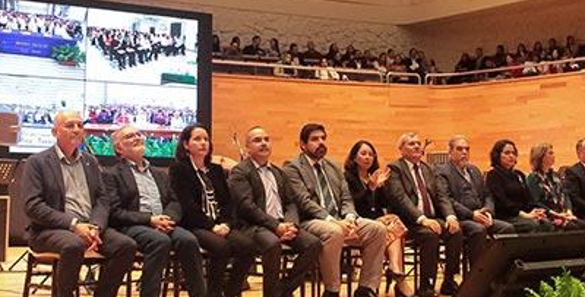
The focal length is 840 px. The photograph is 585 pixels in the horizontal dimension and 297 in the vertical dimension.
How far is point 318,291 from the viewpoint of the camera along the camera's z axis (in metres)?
6.21

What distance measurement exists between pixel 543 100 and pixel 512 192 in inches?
319

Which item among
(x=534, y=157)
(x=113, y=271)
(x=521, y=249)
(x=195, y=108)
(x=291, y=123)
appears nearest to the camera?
(x=521, y=249)

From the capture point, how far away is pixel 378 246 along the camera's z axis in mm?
5782

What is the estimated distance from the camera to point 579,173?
23.7 ft

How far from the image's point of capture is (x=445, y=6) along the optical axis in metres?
17.1

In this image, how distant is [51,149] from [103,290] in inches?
33.7

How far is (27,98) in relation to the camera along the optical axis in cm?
1062

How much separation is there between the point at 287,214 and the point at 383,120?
9.52 m

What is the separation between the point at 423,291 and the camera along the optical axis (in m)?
6.09

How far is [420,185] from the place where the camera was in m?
6.28

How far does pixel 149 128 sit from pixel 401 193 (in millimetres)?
6061

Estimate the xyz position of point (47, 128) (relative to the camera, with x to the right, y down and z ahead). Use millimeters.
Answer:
(-3015, -259, 10668)

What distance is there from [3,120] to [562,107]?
1221 cm

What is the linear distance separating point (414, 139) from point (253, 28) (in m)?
10.6

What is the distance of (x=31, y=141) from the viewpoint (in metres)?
10.6

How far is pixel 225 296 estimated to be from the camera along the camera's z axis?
5337 mm

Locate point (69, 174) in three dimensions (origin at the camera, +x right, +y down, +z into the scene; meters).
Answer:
(-1.27, 0.15, 4.94)

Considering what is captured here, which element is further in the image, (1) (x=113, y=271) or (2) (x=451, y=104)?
(2) (x=451, y=104)

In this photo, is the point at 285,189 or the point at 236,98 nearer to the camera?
the point at 285,189

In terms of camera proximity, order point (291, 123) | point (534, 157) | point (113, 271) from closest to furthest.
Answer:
1. point (113, 271)
2. point (534, 157)
3. point (291, 123)

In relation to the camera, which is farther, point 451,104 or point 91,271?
point 451,104

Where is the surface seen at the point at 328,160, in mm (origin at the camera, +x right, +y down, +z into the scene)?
(264, 85, 6117)
